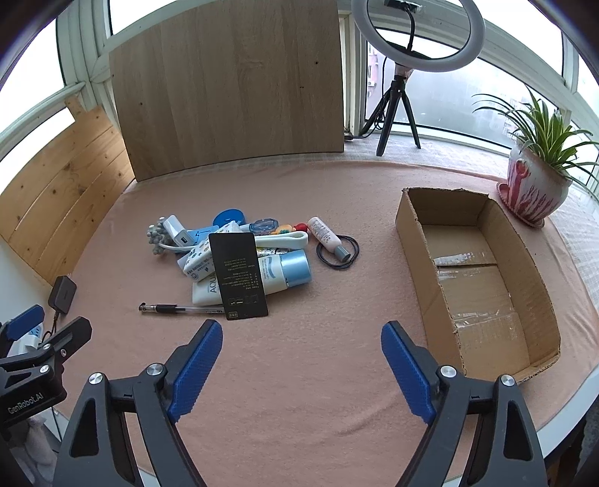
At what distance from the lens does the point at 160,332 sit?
237 mm

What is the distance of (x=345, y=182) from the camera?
383mm

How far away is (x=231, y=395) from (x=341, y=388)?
0.11m

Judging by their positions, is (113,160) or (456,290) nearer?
(456,290)

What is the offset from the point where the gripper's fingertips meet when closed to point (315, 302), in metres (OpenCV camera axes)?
(0.016, 0.010, 0.123)

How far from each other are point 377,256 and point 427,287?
8.8cm

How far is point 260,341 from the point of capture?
0.750ft

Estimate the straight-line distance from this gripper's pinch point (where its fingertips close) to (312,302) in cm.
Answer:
12.5

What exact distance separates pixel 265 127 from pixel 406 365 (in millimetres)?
488

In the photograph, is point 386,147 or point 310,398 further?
point 386,147

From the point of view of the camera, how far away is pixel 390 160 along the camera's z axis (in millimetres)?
433

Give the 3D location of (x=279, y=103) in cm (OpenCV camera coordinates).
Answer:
(-4.3, -31.8, 39.2)

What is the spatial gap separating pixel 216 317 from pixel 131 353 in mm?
133

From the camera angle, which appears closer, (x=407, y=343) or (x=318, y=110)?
(x=407, y=343)

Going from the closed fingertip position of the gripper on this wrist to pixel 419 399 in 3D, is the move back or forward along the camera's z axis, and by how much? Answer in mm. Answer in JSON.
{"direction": "back", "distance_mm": 67}

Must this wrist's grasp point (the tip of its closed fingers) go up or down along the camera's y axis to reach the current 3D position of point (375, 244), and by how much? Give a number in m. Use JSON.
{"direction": "up", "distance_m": 0.057}

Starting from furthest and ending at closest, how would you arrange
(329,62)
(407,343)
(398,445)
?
(329,62), (398,445), (407,343)

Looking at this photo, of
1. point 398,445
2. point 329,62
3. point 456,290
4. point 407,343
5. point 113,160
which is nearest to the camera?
point 407,343

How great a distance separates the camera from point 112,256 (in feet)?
1.07

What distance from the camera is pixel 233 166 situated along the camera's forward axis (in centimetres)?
45.6

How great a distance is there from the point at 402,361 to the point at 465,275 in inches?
9.59

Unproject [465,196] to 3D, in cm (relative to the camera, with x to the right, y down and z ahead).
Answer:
(24.0, -9.2, 26.5)

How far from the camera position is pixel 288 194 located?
372 millimetres

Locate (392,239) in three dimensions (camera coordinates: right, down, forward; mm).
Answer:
(125, -29, 300)

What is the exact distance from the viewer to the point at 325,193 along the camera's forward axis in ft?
1.21

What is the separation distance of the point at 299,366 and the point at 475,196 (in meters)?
0.33

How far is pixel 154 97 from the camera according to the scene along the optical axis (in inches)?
13.78
